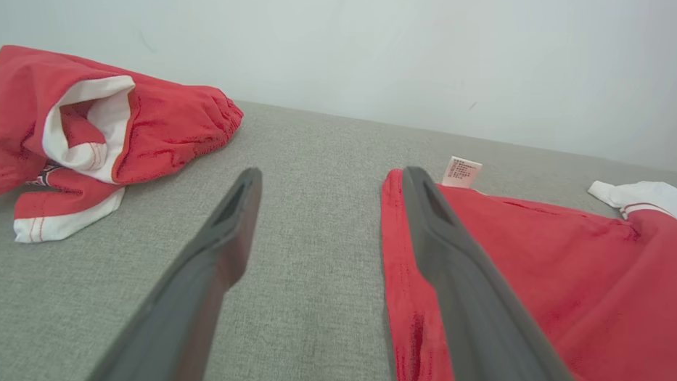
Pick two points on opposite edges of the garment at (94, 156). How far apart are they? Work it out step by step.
True size ≈ 11.7 cm
Edges: (78, 228), (115, 68)
Apparent size = √((115 − 78)² + (228 − 68)²) = 164 px
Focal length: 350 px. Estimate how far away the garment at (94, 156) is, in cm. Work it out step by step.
Depth = focal length × true size / apparent size = 350 × 11.7 / 164 = 25.0 cm
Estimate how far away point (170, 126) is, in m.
0.289
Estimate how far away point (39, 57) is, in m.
0.239
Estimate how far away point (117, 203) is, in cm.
26.3
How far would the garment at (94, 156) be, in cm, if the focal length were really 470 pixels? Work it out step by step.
Depth = focal length × true size / apparent size = 470 × 11.7 / 164 = 33.5 cm
